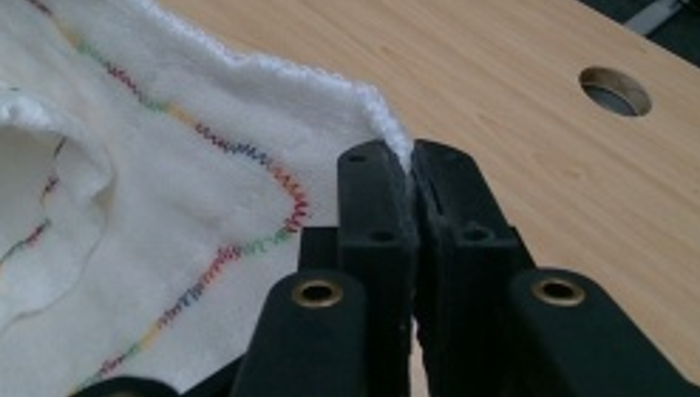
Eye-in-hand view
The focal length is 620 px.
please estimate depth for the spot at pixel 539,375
That's 6.3 centimetres.
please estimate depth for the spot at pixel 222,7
That's 37.6 centimetres.
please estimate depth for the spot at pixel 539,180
That's 33.3 centimetres.
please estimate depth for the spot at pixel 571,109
That's 37.9 centimetres.
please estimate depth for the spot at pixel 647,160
That's 36.2 centimetres.
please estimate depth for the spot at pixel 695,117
That's 39.9 centimetres.
